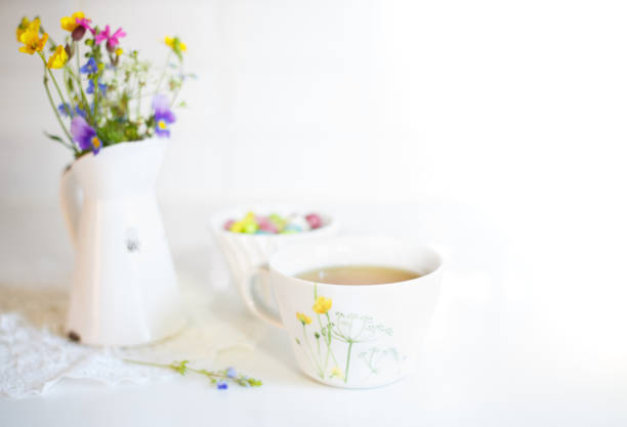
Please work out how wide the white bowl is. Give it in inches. 3.3
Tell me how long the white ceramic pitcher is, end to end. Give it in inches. 5.4
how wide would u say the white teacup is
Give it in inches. 4.5
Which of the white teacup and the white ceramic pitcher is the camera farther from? white ceramic pitcher
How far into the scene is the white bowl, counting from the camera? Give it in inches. 26.4
